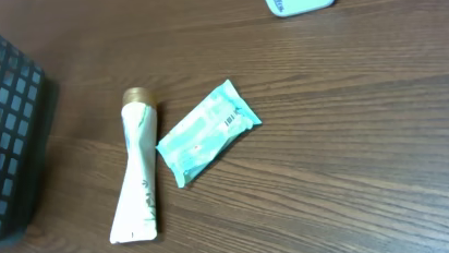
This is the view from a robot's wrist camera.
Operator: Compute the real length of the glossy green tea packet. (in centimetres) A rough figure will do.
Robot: 12
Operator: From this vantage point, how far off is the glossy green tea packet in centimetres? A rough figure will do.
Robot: 44
